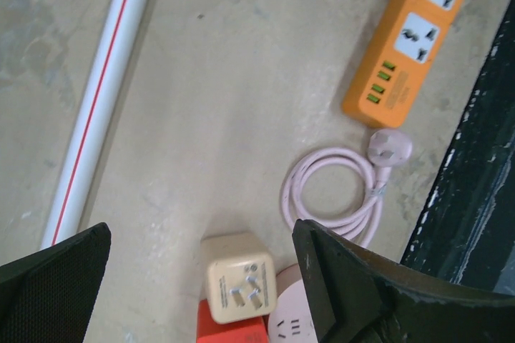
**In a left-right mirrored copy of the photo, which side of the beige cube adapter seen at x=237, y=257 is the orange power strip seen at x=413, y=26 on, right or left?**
left

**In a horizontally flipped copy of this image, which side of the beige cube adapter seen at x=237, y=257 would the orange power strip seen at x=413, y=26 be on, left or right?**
left

